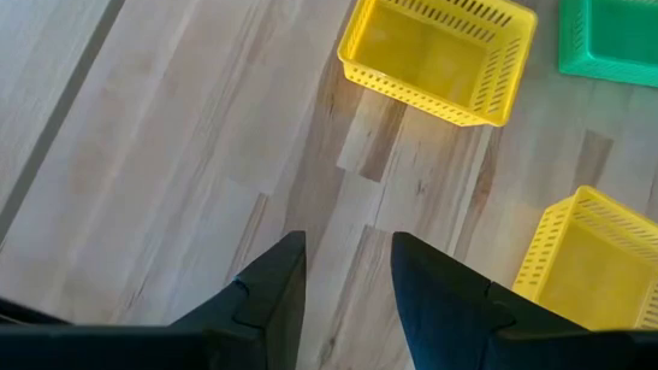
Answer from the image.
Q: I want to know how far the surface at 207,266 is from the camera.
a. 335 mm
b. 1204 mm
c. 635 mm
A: a
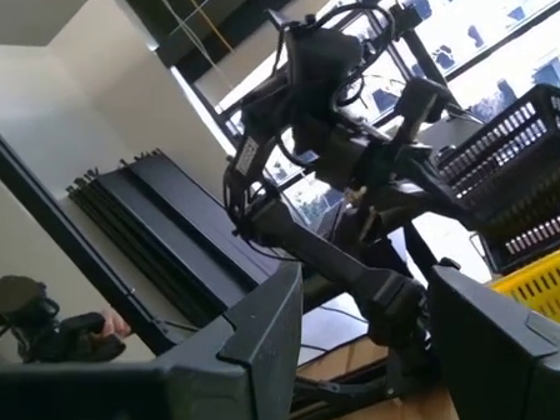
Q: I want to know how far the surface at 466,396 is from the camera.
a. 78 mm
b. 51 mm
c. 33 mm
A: a
